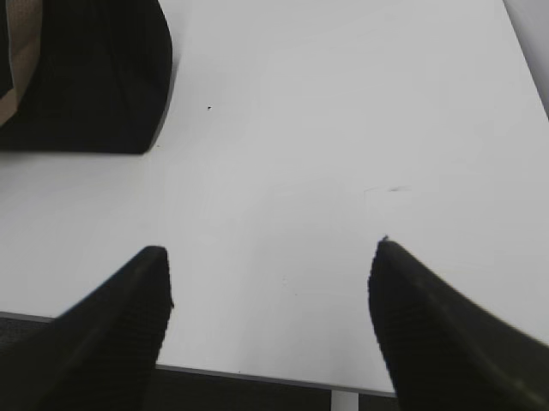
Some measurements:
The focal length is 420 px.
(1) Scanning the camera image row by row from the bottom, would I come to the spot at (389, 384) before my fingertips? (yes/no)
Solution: Yes.
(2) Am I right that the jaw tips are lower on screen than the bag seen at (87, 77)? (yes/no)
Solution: Yes.
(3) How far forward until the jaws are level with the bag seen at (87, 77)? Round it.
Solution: Still 27 cm.
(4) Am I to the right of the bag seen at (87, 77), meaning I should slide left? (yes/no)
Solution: Yes.
